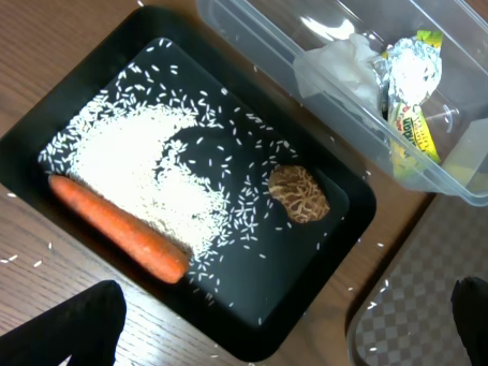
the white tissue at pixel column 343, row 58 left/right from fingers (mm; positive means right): 53
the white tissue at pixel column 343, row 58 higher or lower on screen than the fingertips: higher
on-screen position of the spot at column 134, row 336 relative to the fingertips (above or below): below
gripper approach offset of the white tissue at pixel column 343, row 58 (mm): 286
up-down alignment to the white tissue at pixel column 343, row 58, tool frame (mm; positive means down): -23
